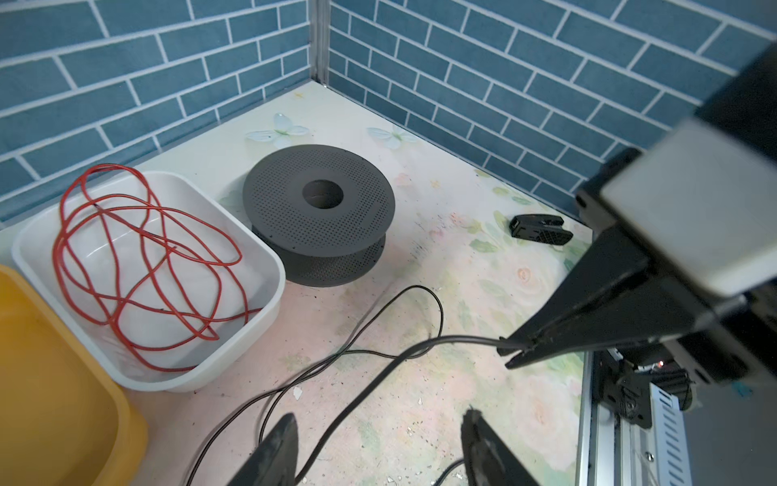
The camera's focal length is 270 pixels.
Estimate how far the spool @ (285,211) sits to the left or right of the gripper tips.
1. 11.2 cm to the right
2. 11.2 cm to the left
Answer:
2.
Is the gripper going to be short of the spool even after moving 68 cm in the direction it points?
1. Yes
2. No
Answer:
2.
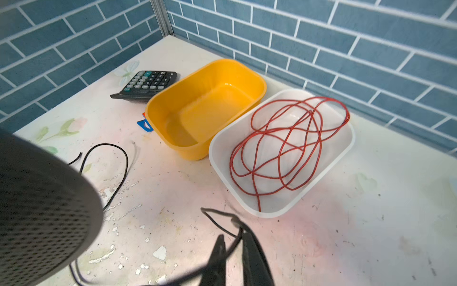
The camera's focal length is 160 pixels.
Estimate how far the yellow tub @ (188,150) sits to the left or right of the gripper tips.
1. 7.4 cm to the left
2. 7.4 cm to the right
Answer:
1.
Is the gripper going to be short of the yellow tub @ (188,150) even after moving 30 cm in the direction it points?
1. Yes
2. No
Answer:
2.
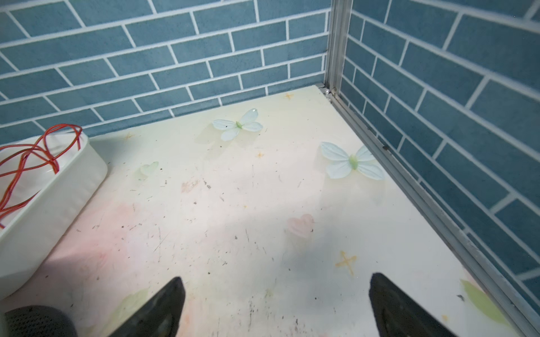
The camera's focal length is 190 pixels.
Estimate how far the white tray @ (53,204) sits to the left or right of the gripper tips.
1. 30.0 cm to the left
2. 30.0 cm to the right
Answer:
1.
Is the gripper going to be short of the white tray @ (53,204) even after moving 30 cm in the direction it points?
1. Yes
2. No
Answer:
2.
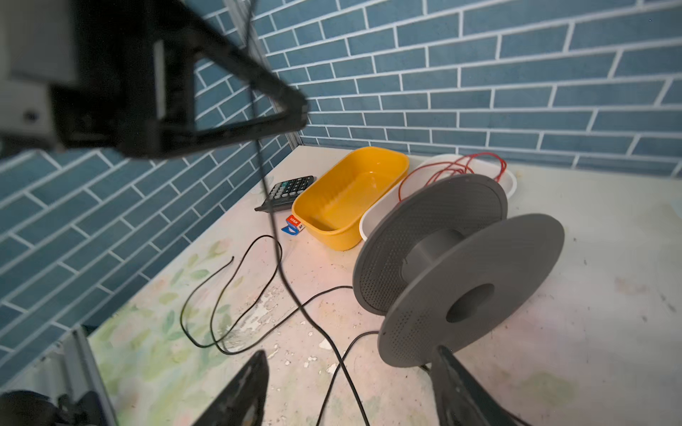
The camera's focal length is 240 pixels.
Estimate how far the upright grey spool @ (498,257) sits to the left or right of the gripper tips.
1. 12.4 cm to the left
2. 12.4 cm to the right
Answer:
2.
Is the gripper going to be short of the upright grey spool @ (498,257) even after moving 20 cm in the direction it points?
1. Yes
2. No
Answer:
2.
